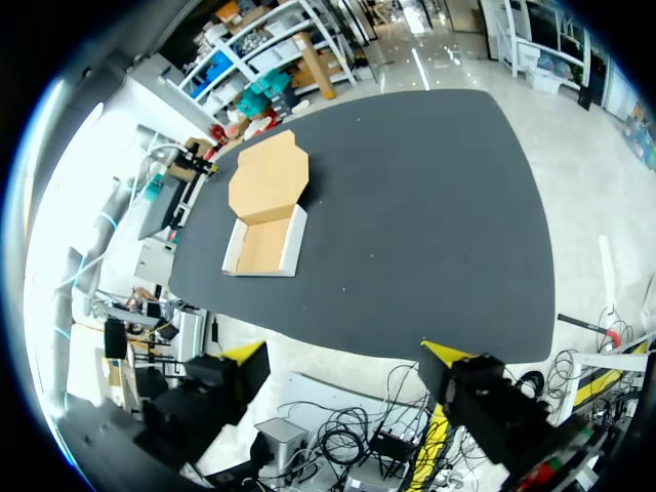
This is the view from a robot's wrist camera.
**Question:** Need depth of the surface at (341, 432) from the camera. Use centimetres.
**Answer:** around 82.6cm

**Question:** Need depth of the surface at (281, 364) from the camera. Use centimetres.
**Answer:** around 120.4cm

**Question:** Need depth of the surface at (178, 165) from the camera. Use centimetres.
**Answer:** around 56.7cm

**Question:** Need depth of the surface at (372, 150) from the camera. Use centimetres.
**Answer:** around 44.1cm

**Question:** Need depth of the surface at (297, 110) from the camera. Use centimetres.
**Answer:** around 212.7cm

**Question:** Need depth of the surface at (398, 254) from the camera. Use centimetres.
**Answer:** around 34.4cm

